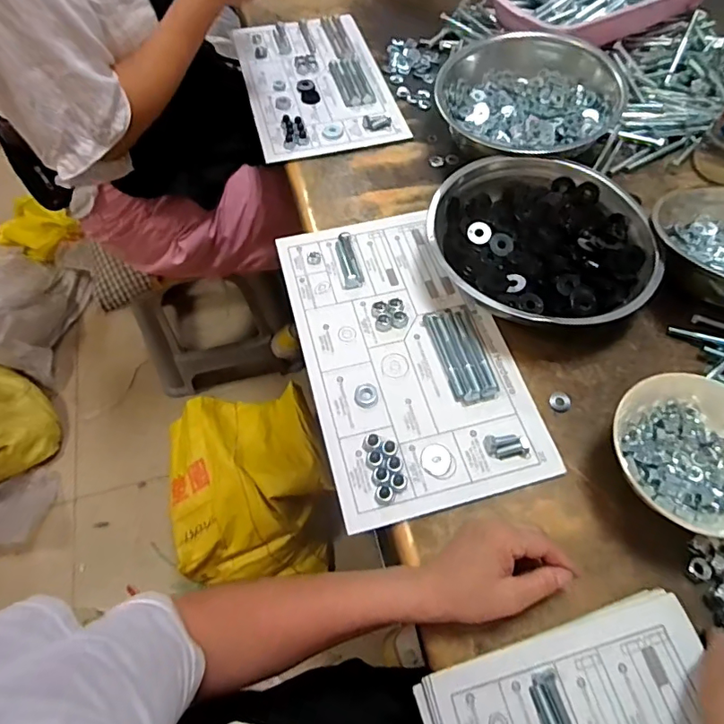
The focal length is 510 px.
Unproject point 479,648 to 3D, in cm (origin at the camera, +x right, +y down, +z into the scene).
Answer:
(10.1, 24.5, 43.2)

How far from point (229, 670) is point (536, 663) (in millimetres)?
245

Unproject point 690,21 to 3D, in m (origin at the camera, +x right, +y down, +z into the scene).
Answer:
(0.524, -0.544, 0.806)

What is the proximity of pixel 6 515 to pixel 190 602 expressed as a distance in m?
1.159

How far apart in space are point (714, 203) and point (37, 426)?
1473mm

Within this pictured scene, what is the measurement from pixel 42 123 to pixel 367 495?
58.2 cm

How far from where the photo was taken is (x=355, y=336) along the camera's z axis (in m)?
0.585

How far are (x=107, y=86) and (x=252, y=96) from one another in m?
0.292

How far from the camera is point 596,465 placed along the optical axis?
1.696ft

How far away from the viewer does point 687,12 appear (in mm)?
812

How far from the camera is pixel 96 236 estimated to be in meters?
0.906

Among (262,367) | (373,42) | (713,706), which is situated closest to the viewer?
(713,706)

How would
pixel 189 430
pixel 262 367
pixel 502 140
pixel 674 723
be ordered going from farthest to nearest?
pixel 262 367 > pixel 189 430 > pixel 502 140 > pixel 674 723

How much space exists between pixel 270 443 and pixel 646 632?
83.2cm

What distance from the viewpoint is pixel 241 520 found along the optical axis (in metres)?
1.041

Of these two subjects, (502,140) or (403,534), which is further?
(502,140)

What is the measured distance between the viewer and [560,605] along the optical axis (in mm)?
450

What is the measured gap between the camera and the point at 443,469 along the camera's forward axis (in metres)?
0.506

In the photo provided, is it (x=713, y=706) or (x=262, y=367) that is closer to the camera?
(x=713, y=706)

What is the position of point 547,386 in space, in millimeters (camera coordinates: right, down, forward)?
(204, 27, 556)

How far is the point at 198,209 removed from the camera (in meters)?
0.850

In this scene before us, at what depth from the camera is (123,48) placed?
2.141 feet

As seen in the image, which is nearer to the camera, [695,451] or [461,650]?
[461,650]
